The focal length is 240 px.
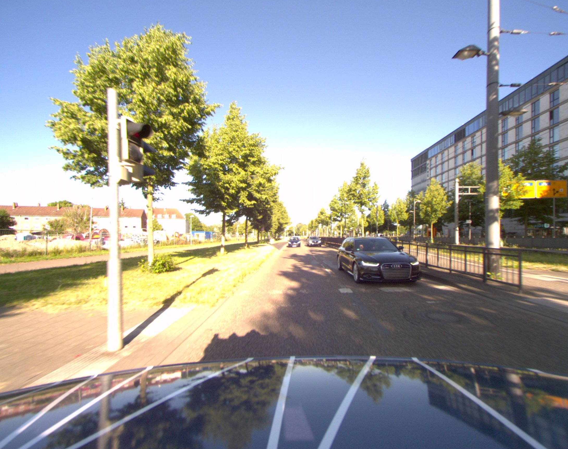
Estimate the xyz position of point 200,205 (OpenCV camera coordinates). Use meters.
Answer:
(-7.27, -1.61, 21.21)

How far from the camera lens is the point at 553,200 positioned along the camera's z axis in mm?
26644

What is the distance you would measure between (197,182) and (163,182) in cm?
757

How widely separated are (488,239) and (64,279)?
14950 millimetres

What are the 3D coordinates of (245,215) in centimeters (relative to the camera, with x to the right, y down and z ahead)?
(-545, -116, 3382)

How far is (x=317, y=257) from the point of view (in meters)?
17.3

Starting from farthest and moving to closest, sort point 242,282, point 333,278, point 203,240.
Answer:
1. point 203,240
2. point 333,278
3. point 242,282

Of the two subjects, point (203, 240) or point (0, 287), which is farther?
point (203, 240)

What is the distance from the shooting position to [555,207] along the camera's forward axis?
28.2m

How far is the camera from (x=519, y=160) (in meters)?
29.2

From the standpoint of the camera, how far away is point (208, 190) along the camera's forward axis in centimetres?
1735

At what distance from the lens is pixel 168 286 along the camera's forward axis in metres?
7.87

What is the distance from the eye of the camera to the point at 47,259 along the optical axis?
15.8 meters

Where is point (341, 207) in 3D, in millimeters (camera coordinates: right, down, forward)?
(6897, -1982, 28282)

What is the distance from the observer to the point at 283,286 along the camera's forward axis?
7.75 metres

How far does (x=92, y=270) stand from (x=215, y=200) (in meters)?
8.96

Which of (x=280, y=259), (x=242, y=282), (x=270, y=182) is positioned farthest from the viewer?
(x=270, y=182)

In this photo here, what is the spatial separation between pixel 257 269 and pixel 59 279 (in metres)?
7.83

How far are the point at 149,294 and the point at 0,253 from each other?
1486cm

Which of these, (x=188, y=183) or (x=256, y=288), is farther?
(x=188, y=183)

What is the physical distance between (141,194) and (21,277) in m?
5.50

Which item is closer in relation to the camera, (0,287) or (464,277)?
(464,277)

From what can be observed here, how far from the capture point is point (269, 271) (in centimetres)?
1113
